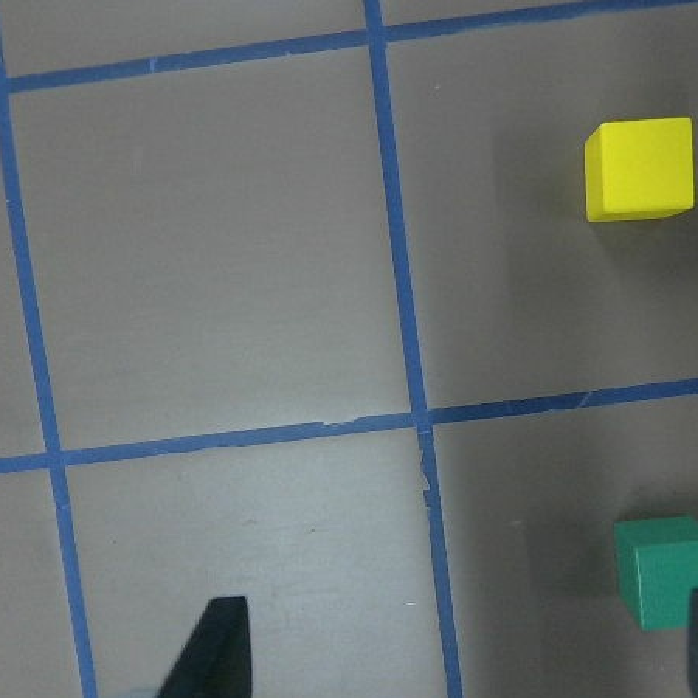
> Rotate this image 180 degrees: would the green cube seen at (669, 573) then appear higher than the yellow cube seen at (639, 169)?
Yes
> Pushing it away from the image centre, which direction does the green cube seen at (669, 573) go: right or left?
Right
